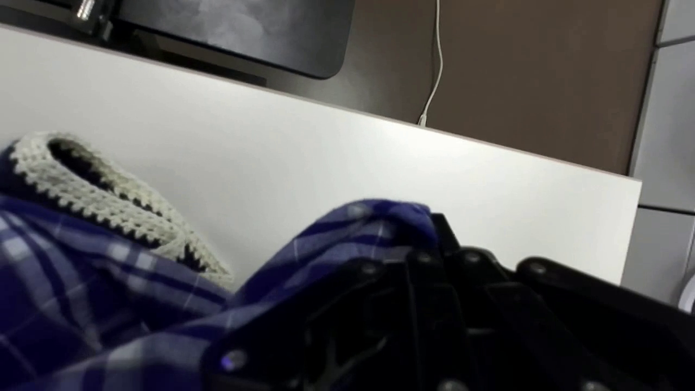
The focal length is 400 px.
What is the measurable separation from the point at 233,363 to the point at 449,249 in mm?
80

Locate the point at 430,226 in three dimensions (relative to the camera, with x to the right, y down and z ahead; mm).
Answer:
(30, 11, 151)

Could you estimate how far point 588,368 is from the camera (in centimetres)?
7.4

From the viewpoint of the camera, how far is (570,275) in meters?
0.115

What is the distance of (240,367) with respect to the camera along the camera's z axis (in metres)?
0.083

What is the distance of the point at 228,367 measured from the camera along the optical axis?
0.271 ft

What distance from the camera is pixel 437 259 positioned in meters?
0.127

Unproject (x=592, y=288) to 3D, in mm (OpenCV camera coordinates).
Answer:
(66, 25, 109)

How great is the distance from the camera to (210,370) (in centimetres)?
8.1

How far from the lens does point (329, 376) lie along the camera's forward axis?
0.348 ft

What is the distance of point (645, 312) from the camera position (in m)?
0.100

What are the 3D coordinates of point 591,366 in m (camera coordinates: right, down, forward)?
(0.045, 0.032, 0.074)

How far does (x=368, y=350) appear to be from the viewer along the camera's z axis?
120mm
